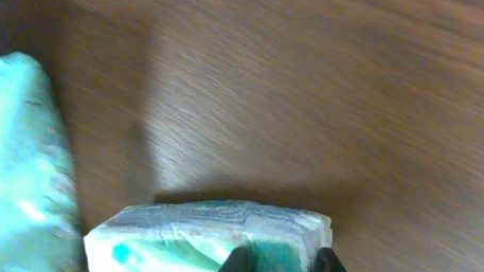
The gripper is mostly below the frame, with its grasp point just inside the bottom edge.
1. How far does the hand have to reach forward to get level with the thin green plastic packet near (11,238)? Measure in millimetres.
About 22 mm.
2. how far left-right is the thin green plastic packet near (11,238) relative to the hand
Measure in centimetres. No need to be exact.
Looks like 9 cm left.
